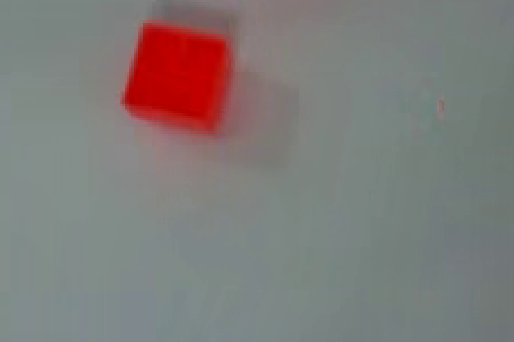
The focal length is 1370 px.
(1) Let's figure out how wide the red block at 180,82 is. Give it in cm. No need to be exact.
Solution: The span of the red block at 180,82 from edge to edge is 2 cm.
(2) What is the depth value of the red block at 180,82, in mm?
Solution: The red block at 180,82 appears at a camera distance of 244 mm.
